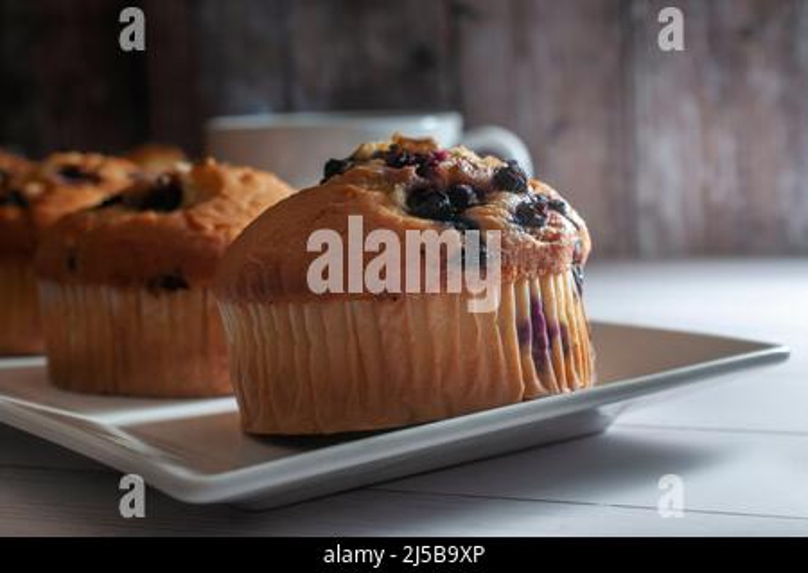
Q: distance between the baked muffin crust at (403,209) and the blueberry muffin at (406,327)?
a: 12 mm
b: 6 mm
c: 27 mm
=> c
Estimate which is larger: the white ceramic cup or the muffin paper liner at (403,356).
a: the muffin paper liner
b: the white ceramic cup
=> b
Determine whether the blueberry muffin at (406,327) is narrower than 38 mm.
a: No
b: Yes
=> a
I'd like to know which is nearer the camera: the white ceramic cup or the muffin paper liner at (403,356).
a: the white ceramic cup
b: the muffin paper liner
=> b
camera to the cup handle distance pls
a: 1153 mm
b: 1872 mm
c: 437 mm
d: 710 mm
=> d
